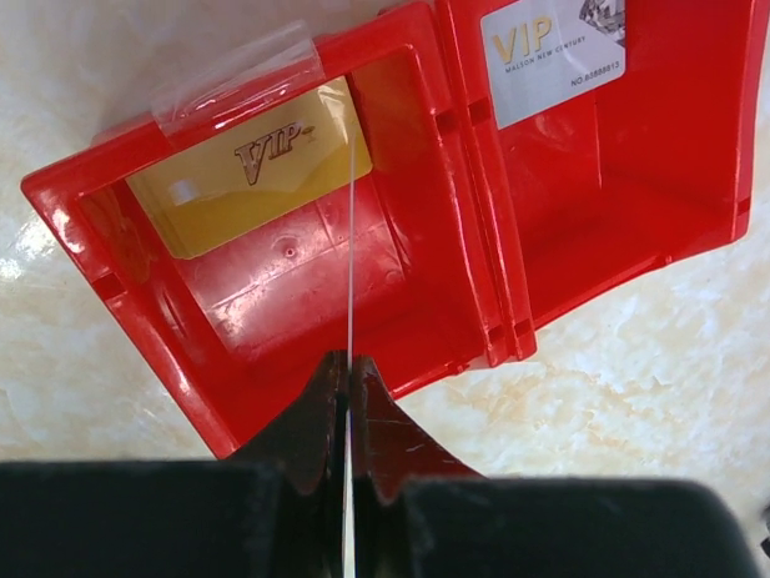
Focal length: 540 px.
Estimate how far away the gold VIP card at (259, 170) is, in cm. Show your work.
Physical span ~ 9.1 cm
Endpoints: (152, 221), (359, 124)
Apparent span = sqrt((359 - 152)**2 + (221 - 124)**2) = 229 px
Depth = focal length * physical span / apparent span = 540 * 9.1 / 229 = 21.5 cm
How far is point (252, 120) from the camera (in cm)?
20.5
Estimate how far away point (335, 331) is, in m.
0.280
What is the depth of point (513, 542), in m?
0.030
